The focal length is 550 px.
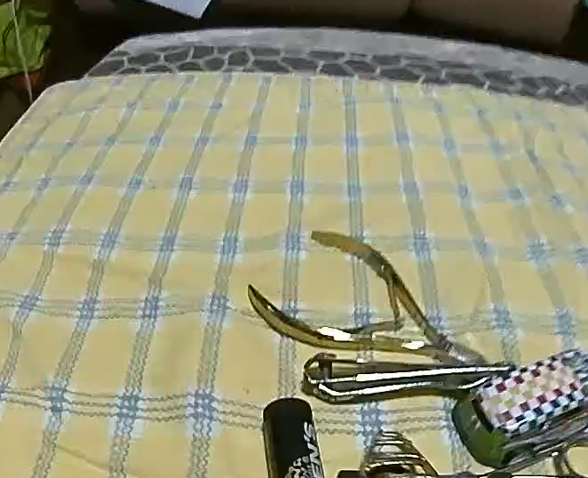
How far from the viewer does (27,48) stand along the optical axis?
100.6cm

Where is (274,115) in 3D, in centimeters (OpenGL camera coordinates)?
(-1.5, 7.8, -34.3)

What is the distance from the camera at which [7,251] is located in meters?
0.25

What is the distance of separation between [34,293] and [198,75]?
0.22m

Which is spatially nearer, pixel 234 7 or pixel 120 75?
pixel 120 75

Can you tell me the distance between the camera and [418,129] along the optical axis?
331mm

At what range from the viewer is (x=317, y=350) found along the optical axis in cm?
19.8

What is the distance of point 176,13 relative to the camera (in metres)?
0.87

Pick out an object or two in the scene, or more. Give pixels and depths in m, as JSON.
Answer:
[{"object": "checkered toy car", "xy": [539, 399], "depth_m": 0.160}, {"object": "black tube", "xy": [299, 466], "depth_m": 0.151}, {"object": "yellow checked cloth", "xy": [144, 274], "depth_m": 0.231}]

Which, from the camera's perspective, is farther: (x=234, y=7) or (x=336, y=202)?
(x=234, y=7)

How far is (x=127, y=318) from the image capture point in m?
0.21

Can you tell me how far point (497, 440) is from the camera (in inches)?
6.19

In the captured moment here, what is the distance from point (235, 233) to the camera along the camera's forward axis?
252 mm

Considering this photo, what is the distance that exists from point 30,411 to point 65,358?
2.6cm

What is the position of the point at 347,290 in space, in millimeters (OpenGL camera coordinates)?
(22, -21, -223)

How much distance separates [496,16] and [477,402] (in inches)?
34.48

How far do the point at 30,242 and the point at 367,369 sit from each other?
177 mm

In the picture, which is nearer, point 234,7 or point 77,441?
point 77,441
